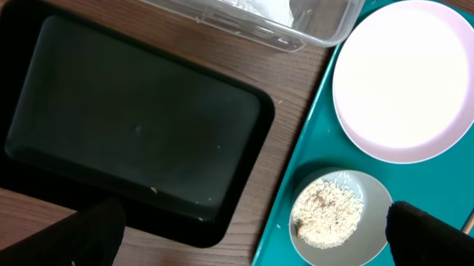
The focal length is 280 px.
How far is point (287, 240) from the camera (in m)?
0.35
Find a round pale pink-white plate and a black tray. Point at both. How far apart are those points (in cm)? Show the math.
Round pale pink-white plate: pixel (411, 71), depth ≈ 32.7 cm
Black tray: pixel (117, 122), depth ≈ 30.8 cm
Gap across the image ≈ 34.7 cm
Depth gap = 32.7 - 30.8 = 1.9 cm
Straight-line distance = √(gap across the image² + depth gap²) = √(34.7² + 1.9²) = 34.8 cm
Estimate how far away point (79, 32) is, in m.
0.29
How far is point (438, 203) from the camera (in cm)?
36.3
